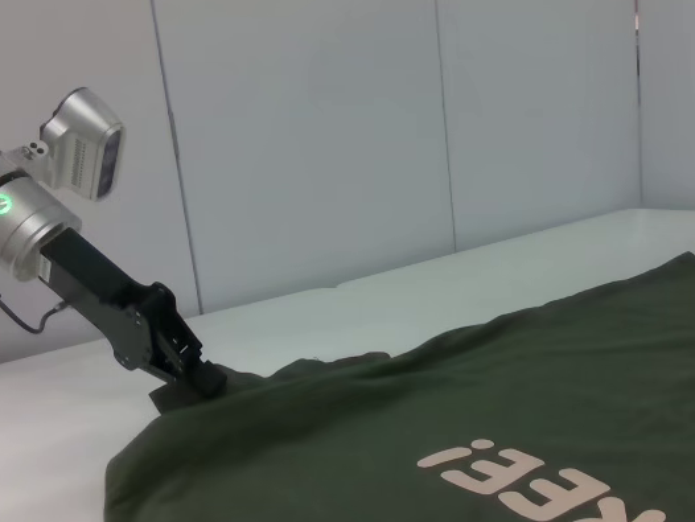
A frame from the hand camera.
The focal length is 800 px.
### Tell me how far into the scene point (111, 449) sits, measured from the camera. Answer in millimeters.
553 millimeters.

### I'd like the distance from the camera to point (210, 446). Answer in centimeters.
49.6 centimeters.

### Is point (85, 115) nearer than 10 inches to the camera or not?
No.

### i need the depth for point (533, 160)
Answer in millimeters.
1186 millimeters.

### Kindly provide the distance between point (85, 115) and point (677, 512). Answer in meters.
0.463 meters.

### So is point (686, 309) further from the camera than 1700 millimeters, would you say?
No.

